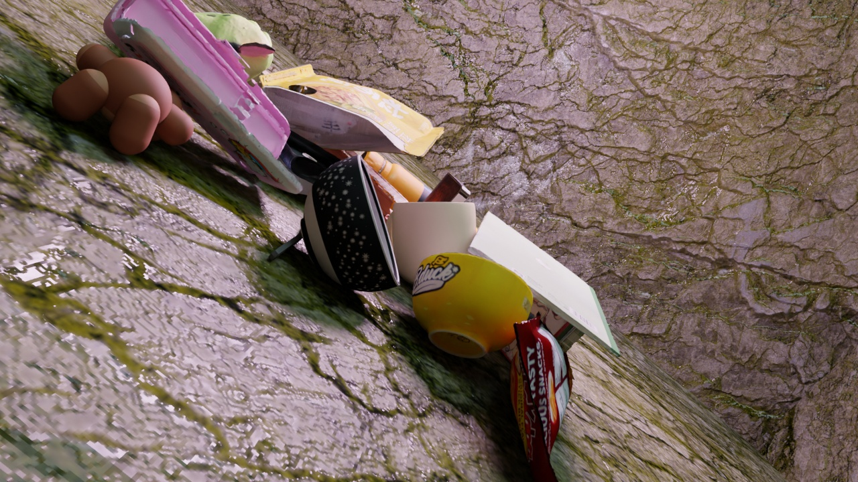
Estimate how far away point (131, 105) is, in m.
0.441
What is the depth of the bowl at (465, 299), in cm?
59.2
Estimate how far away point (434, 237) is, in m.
0.683
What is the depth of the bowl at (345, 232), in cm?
54.0
